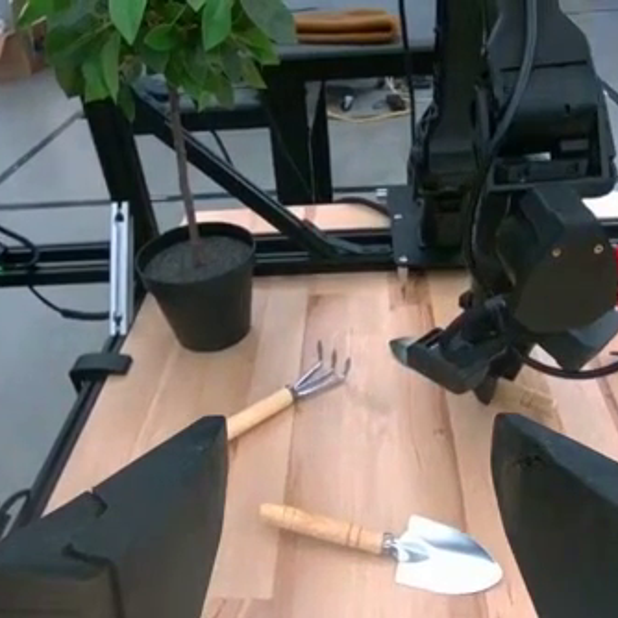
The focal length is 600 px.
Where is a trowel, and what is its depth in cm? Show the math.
Pixel: (446, 565)
Edges: (261, 513), (501, 573)
Apparent size = sqrt((501 - 261)^2 + (573 - 513)^2) = 247 px
Actual size ≈ 17.1 cm
Distance from the camera = focal length * actual size / apparent size = 600 * 17.1 / 247 = 41.5 cm
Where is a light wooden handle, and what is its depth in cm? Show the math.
Pixel: (289, 519)
Edges: (259, 510), (382, 544)
Apparent size = sqrt((382 - 259)^2 + (544 - 510)^2) = 128 px
Actual size ≈ 9.1 cm
Distance from the camera = focal length * actual size / apparent size = 600 * 9.1 / 128 = 42.7 cm
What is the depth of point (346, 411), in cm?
54.4
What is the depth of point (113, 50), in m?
0.398
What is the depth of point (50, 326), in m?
2.163
